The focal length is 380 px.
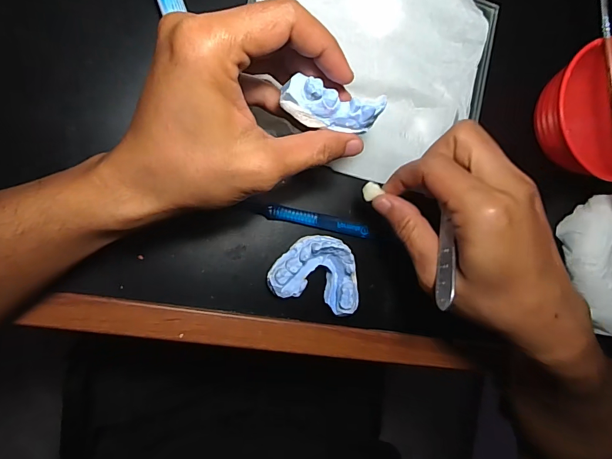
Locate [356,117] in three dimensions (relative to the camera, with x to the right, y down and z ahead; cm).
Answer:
(2.8, -6.2, 21.3)

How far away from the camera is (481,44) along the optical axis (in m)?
0.30

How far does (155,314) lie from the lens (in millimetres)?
266

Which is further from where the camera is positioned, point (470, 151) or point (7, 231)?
point (470, 151)

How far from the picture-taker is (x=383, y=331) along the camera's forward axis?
1.005 feet

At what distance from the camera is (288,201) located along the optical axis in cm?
29.5

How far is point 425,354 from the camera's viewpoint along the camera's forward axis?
0.32 meters

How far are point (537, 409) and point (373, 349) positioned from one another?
0.431ft

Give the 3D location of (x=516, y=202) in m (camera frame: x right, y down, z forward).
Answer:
(0.111, -0.014, 0.203)

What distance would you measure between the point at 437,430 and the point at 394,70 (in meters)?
1.11

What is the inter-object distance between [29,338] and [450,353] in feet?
3.31

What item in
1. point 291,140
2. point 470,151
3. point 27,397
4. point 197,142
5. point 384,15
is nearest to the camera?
point 197,142

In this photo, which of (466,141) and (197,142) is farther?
(466,141)

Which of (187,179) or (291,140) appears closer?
(187,179)

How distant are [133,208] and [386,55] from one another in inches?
8.16

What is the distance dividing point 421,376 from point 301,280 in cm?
97.4

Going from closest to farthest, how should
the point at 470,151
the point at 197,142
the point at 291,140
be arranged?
1. the point at 197,142
2. the point at 291,140
3. the point at 470,151

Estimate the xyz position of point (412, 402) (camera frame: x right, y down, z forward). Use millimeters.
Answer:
(306, 500, 1111)

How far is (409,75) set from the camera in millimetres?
281

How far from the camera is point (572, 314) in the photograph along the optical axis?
221mm

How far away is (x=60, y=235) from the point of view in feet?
0.61

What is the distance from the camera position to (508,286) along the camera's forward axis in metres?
0.21

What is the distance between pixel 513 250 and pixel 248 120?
15.4 centimetres
